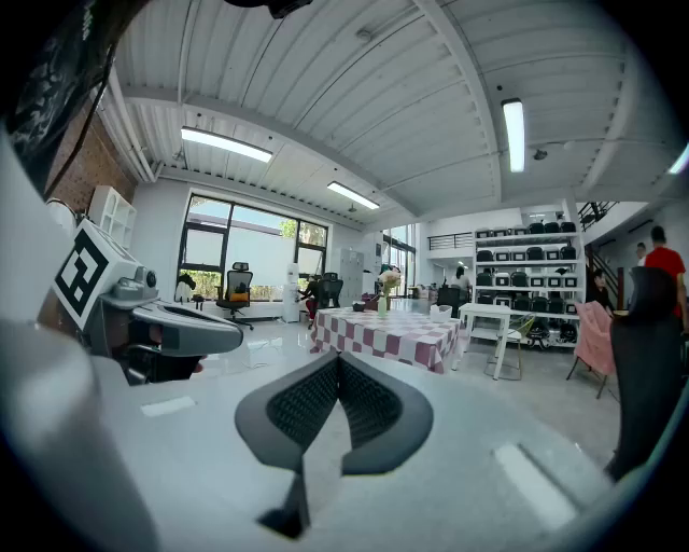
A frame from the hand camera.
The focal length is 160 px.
Point (307, 236) sits deeper in the scene than point (425, 341), by 3.86 m.
Point (214, 197) sits deeper in the scene than point (263, 352), by 0.89 m.
Point (468, 299) sits 3.31 m from the camera.
The scene depth at point (447, 215) is 3.30 m.
The camera is separated from point (293, 274) by 3.56 m.
